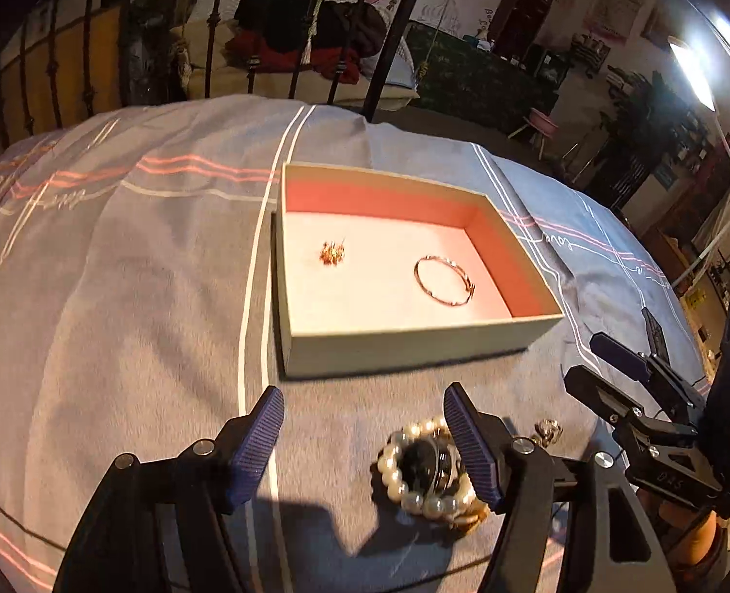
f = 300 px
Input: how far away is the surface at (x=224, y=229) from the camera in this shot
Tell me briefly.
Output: 207 mm or so.
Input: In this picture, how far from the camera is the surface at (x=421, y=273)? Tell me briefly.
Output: 244 mm or so.
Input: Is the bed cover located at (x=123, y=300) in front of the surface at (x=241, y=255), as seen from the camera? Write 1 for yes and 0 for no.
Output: 1
